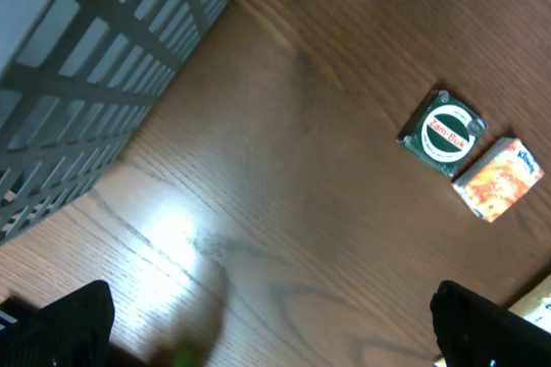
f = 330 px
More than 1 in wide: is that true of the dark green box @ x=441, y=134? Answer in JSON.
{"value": true}
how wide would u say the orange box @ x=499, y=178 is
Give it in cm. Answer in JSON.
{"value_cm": 8}
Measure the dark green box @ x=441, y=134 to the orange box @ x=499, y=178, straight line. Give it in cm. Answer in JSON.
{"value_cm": 8}
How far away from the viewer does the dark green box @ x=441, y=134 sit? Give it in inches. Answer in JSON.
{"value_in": 13}
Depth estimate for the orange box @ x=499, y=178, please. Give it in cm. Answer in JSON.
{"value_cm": 33}
